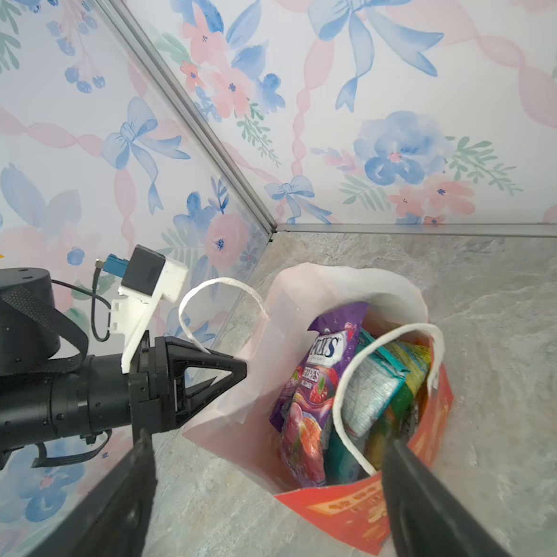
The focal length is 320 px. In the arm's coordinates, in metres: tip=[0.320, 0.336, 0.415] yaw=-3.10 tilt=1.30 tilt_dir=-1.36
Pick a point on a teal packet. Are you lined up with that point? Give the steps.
Teal packet: pixel (375, 385)
Going straight down, the gripper lands: below the image
Gap right in the image ≈ 0.001 m
Gap up in the image ≈ 0.103 m
Image right, in the arm's axes = (cos(yaw), sin(yaw)) = (cos(-3.10), sin(-3.10)) = (-0.999, -0.042)
Image up, in the arm's axes = (-sin(yaw), cos(yaw)) = (0.042, -0.999)
Move = gap right × image right + gap up × image up = 0.001 × (-0.999, -0.042) + 0.103 × (0.042, -0.999) = (0.003, -0.103) m
New position = tip + move = (0.320, 0.336) + (0.003, -0.103) = (0.323, 0.233) m
Distance to move = √(0.003² + (-0.103)²) = 0.103 m
Lined up (within 0.02 m)? 0.103 ≥ 0.02, so no
